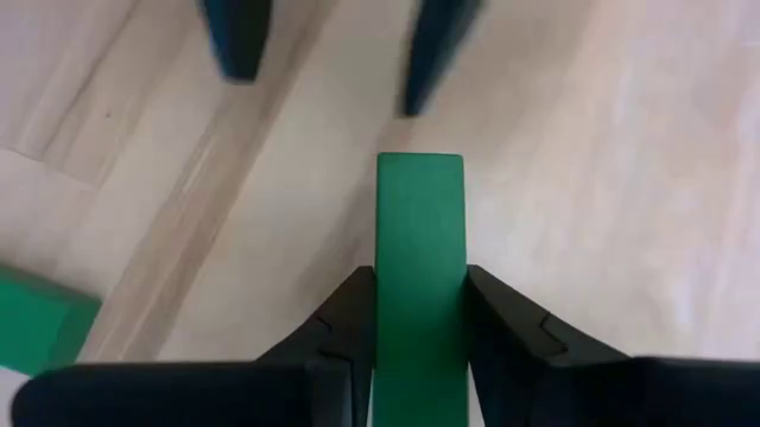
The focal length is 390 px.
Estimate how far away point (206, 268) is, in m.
0.13
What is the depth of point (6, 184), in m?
0.13
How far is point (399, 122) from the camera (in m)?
0.14
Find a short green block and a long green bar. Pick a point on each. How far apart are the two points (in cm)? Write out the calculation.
Short green block: at (49, 313), depth ≈ 11.1 cm
Long green bar: at (420, 253), depth ≈ 9.5 cm
Gap in the image plane ≈ 10.8 cm
Depth gap = 11.1 - 9.5 = 1.6 cm
Straight-line distance = √(gap in the image plane² + depth gap²) = √(10.8² + 1.6²) = 10.9 cm
